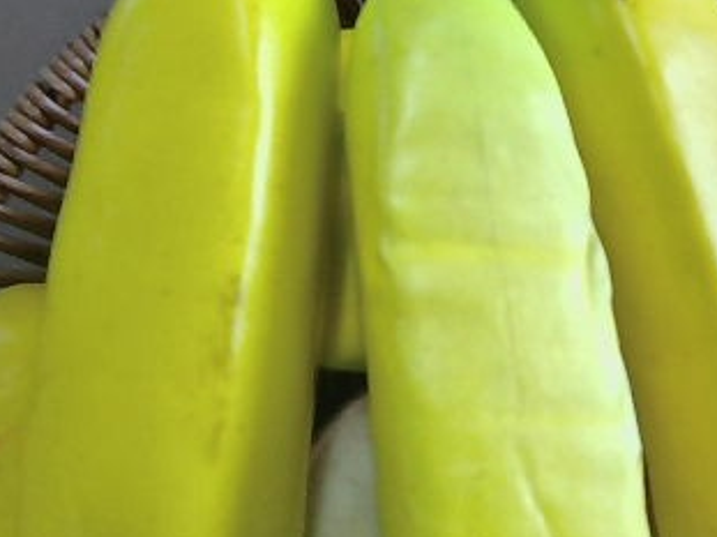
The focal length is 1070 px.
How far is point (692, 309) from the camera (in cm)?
15.4
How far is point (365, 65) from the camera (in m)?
0.159
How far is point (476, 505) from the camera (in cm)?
13.8
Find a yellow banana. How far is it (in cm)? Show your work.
Pixel: (169, 425)
Edge pixels: (42, 328), (316, 337)
Apparent size = √((316 - 42)² + (337 - 328)²) = 274 px
True size ≈ 4.1 cm
Depth = focal length × true size / apparent size = 1070 × 4.1 / 274 = 16.0 cm
